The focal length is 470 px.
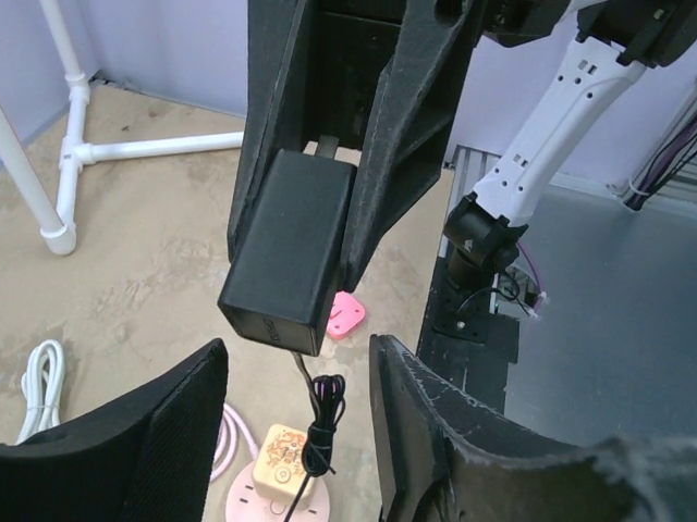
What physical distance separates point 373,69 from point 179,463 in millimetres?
136

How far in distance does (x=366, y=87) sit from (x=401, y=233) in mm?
560

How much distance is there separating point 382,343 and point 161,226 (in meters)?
0.625

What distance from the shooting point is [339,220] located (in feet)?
0.385

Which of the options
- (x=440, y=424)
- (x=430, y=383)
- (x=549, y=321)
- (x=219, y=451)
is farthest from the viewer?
(x=549, y=321)

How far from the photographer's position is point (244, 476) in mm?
461

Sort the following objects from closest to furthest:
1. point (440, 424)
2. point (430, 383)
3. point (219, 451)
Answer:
point (440, 424) → point (430, 383) → point (219, 451)

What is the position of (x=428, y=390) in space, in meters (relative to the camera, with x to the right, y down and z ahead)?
(0.016, 0.027, 0.097)

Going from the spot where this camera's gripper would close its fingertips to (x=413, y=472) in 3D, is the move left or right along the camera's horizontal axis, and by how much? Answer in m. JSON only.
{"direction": "right", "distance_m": 0.026}

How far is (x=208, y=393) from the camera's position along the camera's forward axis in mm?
112

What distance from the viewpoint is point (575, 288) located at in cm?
68.0

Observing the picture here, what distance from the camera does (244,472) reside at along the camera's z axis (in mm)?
463

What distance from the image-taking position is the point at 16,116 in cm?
77.3

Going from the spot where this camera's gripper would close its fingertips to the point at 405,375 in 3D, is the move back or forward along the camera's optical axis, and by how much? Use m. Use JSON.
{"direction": "back", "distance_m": 0.042}

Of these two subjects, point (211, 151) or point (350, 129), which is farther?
point (211, 151)

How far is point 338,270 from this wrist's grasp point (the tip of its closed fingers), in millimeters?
39

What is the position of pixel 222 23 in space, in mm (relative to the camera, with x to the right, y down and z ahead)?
(-217, -410, 797)

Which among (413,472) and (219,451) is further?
(219,451)

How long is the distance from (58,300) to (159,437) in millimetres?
619

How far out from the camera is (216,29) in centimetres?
80.7

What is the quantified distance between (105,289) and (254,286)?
58.0 centimetres

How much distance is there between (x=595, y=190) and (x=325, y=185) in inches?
32.41

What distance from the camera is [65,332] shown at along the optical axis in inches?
22.16

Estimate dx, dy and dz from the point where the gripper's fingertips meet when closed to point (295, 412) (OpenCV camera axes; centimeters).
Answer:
(-4.7, 14.9, 38.6)

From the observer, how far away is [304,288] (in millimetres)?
111

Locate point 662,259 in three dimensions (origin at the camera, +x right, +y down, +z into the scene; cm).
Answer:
(48.3, -0.2, 73.3)

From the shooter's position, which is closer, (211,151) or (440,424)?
(440,424)
